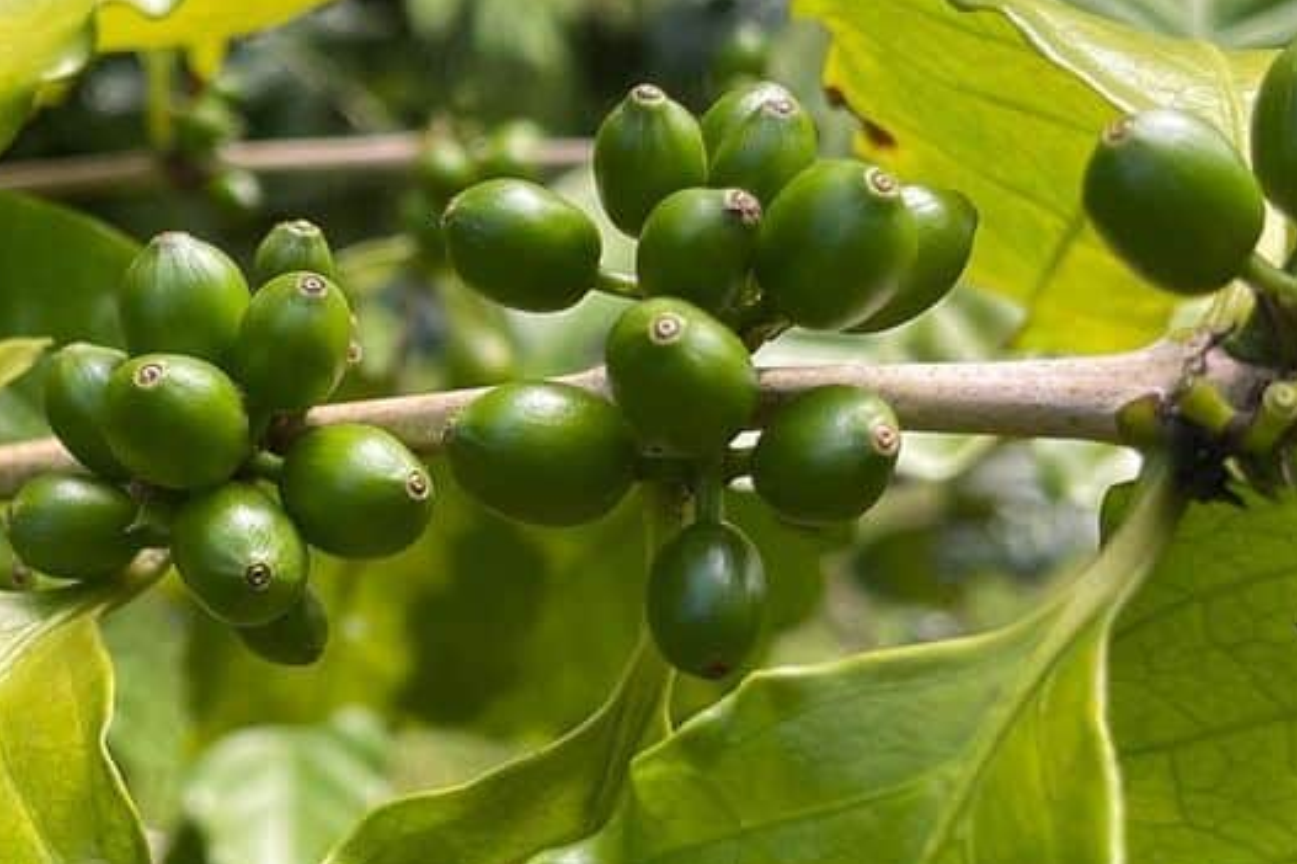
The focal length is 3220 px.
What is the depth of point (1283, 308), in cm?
24.0
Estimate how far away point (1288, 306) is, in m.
0.240
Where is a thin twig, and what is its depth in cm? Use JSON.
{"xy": [429, 422], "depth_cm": 25.6}
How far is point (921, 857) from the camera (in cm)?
22.2
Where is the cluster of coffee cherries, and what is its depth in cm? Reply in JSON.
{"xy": [702, 343], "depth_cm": 23.8}
